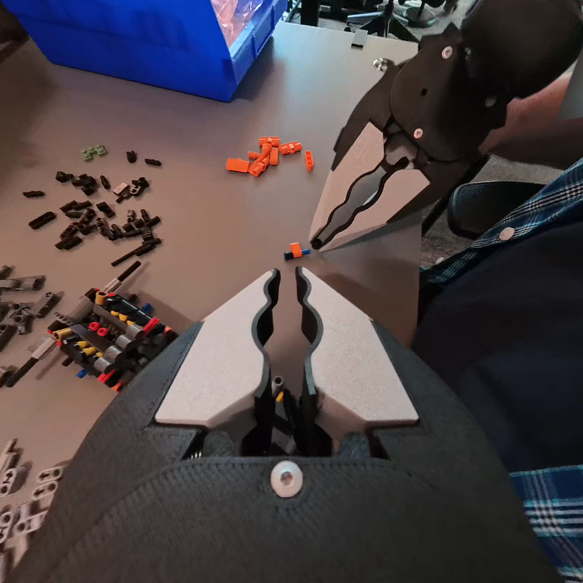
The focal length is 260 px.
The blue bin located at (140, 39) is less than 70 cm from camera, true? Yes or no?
yes
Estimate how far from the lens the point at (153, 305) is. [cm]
It's 22.6 cm away.
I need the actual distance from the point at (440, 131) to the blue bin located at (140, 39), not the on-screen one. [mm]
roughly 347 mm
